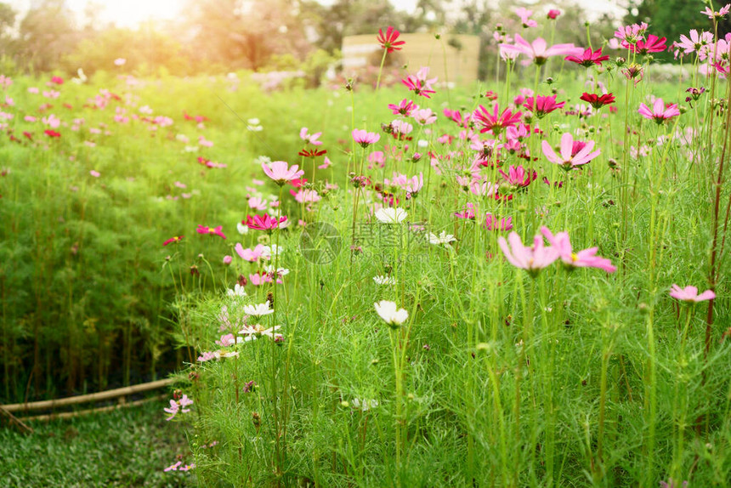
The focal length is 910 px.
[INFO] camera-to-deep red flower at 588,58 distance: 1108mm.
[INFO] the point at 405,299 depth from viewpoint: 1233mm.
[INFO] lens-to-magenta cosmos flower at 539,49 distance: 950mm.
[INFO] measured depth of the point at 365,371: 1081mm.
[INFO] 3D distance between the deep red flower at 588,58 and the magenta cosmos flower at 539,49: 184mm.
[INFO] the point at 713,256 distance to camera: 1041mm.
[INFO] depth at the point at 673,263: 1125mm.
